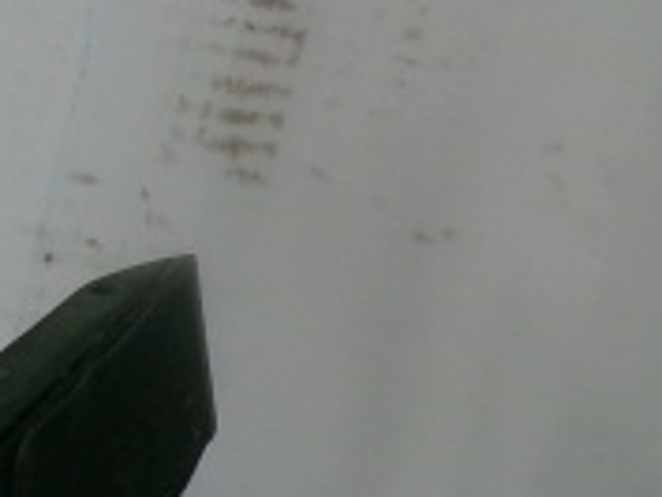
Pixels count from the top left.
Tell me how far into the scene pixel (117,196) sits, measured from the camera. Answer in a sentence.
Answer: I'd estimate 0.318 m.
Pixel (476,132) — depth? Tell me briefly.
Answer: 0.302 m from the camera.
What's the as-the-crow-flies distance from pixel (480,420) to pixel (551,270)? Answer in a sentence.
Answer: My estimate is 0.062 m.
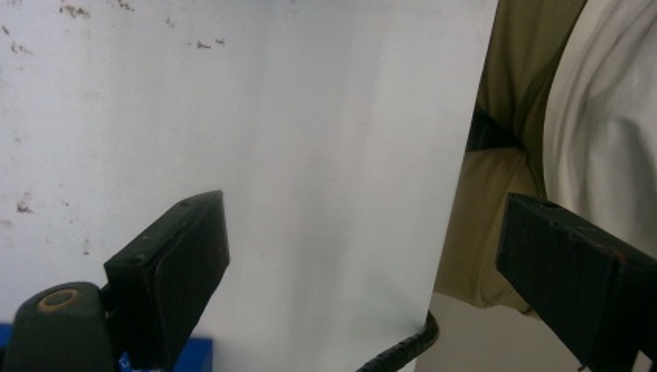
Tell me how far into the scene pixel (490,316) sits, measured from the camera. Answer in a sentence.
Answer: I'd estimate 1.004 m.
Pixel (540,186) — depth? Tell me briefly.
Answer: 0.334 m from the camera.
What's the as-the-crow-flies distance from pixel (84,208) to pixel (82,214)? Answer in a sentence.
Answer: My estimate is 0.004 m.
